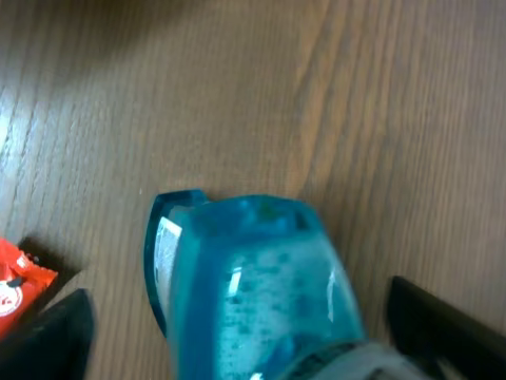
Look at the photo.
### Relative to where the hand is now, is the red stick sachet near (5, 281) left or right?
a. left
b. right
a

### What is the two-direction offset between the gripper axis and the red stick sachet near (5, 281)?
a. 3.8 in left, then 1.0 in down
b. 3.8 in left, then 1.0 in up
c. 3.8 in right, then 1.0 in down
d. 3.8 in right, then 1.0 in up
a

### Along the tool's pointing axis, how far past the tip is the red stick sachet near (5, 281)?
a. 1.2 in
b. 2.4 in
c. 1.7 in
c

